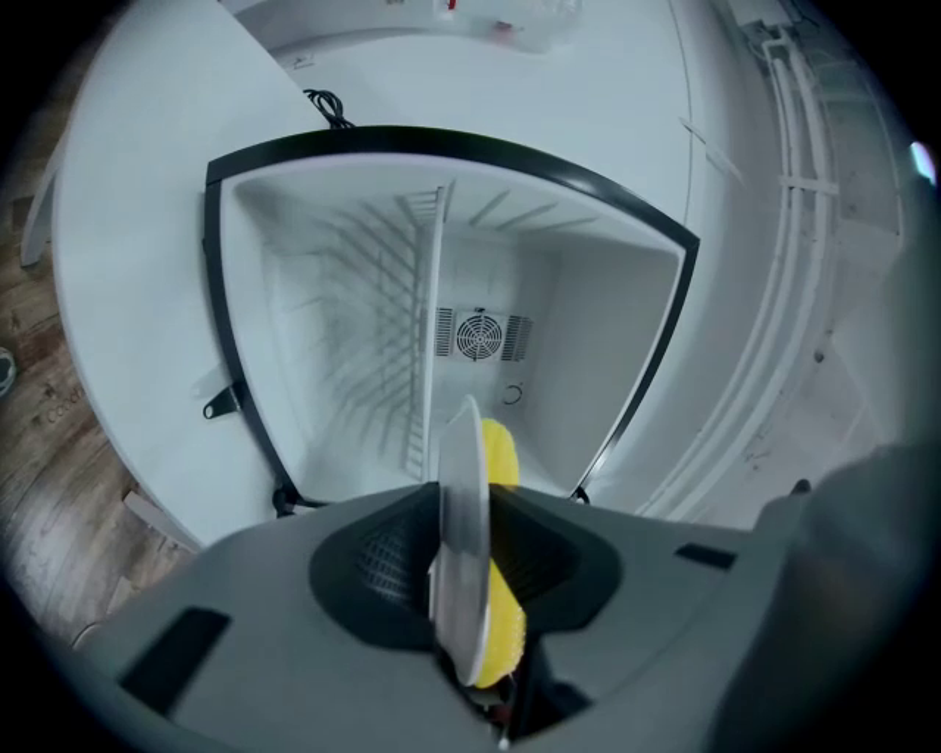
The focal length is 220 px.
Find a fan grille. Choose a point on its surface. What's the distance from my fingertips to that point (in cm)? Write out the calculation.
Where the fingertips would meet: at (484, 478), depth ≈ 11.0 cm
Fan grille: at (478, 338), depth ≈ 38.2 cm
Forward = object depth − fingertip depth = 38.2 − 11.0 = 27.2 cm
Right of the fingertips ≈ 0.8 cm
Down from the fingertips ≈ -11.9 cm
Total distance = √(forward² + right² + down²) = √(27.2² + 0.8² + (-11.9)²) = 29.7 cm
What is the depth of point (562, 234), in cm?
23.0
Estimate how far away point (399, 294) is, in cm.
33.8
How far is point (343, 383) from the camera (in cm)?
38.3
